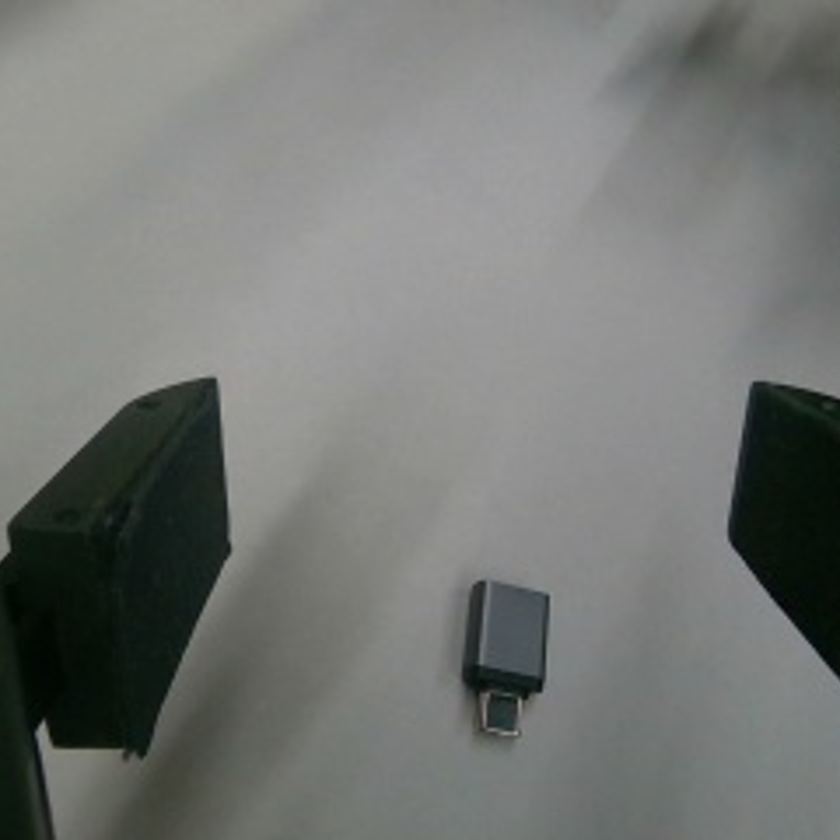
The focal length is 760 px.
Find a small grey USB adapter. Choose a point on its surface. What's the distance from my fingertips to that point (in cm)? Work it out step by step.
Where the fingertips would meet: pixel (471, 463), depth ~ 11.2 cm
Small grey USB adapter: pixel (502, 638), depth ~ 13.8 cm
Ahead = object depth - fingertip depth = 13.8 - 11.2 = 2.6 cm
Right of the fingertips ~ 0.8 cm
Down from the fingertips ~ 3.3 cm
Total distance = sqrt(ahead**2 + right**2 + down**2) = sqrt(2.6**2 + 0.8**2 + 3.3**2) = 4.3 cm
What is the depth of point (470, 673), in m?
0.137
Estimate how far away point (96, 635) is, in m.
0.068
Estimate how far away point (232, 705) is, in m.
0.129
